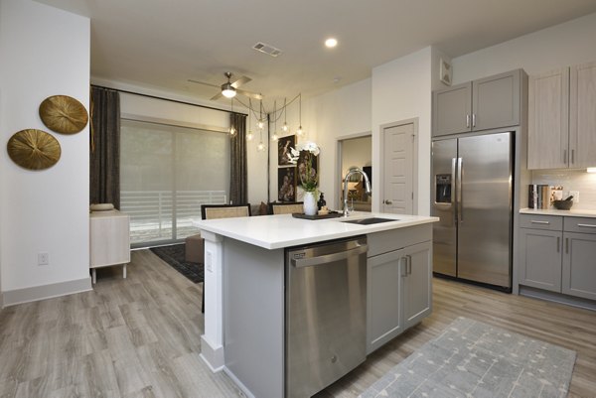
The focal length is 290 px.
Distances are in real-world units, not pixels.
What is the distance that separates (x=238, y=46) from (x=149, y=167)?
3054 mm

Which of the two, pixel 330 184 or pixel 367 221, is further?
pixel 330 184

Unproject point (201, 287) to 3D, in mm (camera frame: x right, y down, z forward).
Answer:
(-1143, 1044, 3387)

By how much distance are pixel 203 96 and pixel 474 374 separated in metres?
6.11

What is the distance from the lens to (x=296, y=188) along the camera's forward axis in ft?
20.9

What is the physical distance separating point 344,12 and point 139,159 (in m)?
4.40

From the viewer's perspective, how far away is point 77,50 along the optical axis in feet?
10.3

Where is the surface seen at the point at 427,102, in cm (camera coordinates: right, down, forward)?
(173, -129, 383)

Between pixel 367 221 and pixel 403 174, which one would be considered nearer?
pixel 367 221

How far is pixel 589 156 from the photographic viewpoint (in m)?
2.94

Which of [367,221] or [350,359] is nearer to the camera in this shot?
[350,359]

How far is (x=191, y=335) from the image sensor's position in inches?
89.2

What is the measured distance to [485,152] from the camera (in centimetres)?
335

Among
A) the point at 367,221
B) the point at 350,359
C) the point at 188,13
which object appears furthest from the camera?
the point at 188,13

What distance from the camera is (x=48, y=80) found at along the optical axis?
9.78 feet

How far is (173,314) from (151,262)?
2169 mm

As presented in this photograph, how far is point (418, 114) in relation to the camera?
3.93 meters

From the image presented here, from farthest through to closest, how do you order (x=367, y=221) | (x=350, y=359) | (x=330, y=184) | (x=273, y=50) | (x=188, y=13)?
(x=330, y=184) > (x=273, y=50) > (x=188, y=13) > (x=367, y=221) > (x=350, y=359)

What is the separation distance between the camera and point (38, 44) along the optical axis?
9.65ft

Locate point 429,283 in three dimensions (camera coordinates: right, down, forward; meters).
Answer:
(1.12, 0.72, 2.43)

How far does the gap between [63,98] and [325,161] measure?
413 centimetres

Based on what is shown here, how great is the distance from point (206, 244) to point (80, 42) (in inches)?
116

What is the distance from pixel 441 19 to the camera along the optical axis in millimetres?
3160
